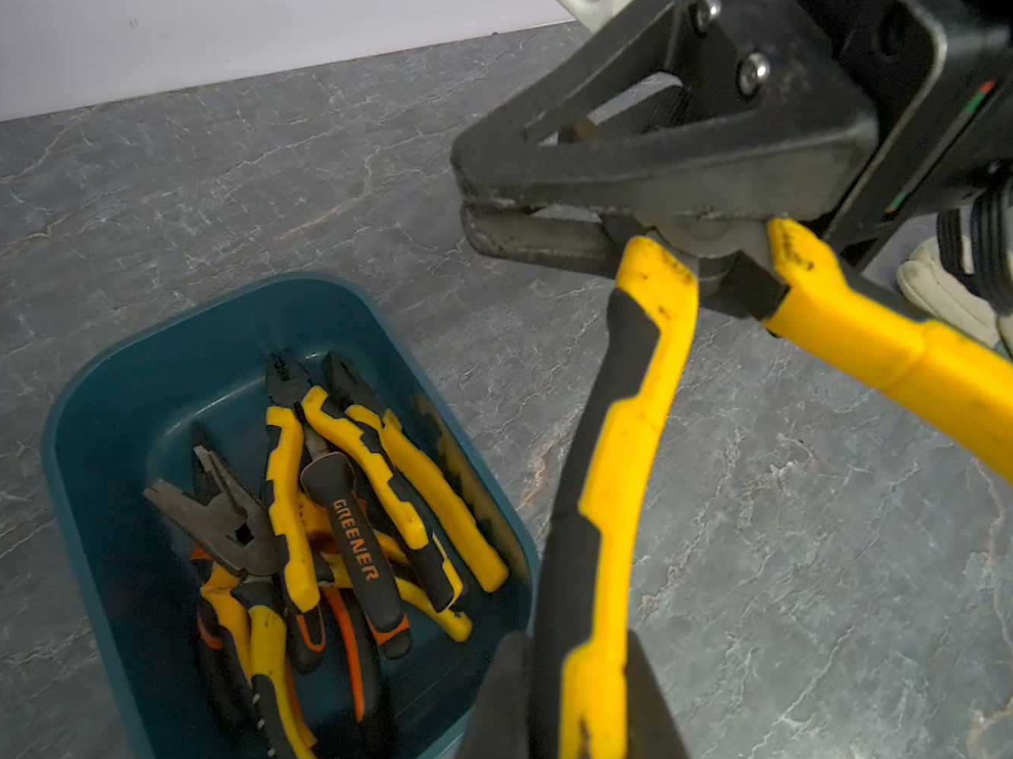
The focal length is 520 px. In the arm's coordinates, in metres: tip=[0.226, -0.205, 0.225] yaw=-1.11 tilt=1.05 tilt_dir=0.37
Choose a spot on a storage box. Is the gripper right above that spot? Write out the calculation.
Storage box: pixel (89, 473)
Where the gripper would land: (556, 661)
Error right in the picture ≈ -0.205 m
Error up in the picture ≈ 0.086 m
Picture right, in the arm's axes = (cos(yaw), sin(yaw)) = (cos(-1.11), sin(-1.11)) = (0.445, -0.896)
Picture up, in the arm's axes = (-sin(yaw), cos(yaw)) = (0.896, 0.445)
Move = error right × picture right + error up × picture up = -0.205 × (0.445, -0.896) + 0.086 × (0.896, 0.445) = (-0.014, 0.222) m
Goal = tip + move = (0.226, -0.205) + (-0.014, 0.222) = (0.212, 0.017) m
Length of the move = √((-0.014)² + 0.222²) = 0.222 m
Lined up (within 0.02 m)? 0.222 ≥ 0.02, so no
